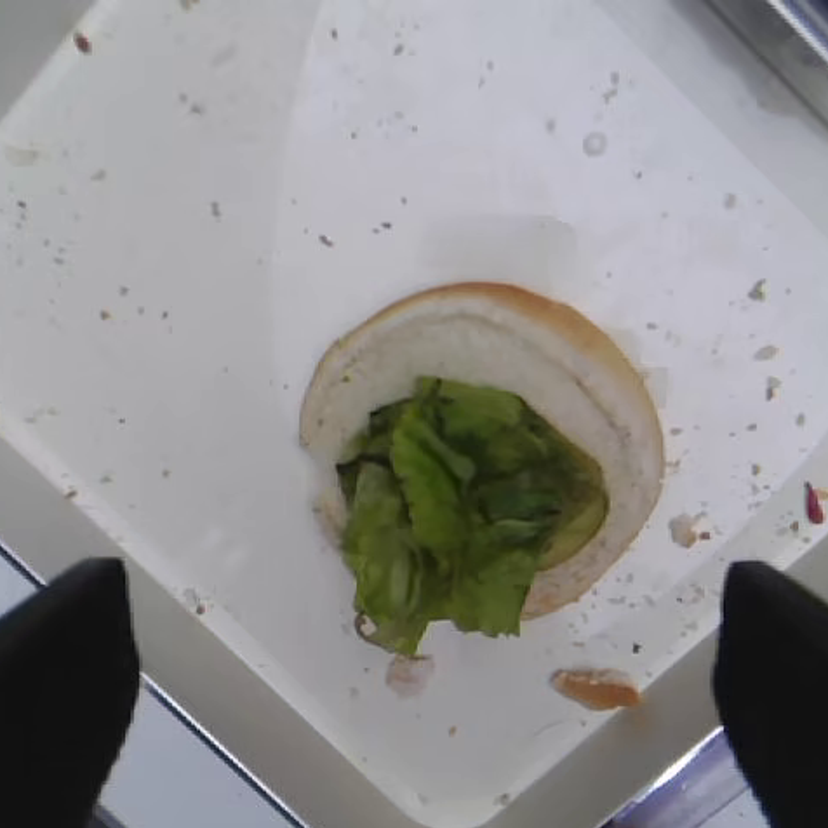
How far ahead of the fingertips, along the gripper's axis, is the small orange scrap near (594, 691)?
A. 0.153 metres B. 0.091 metres C. 0.257 metres
B. 0.091 metres
Lateral shift needed to align the end effector with the small orange scrap near (594, 691)?
A. 0.047 metres right B. 0.047 metres left
A. 0.047 metres right
Need the vertical delta between the gripper's pointing axis and the small orange scrap near (594, 691) in gripper coordinates.
A. 0.091 metres down B. 0.091 metres up
A. 0.091 metres down
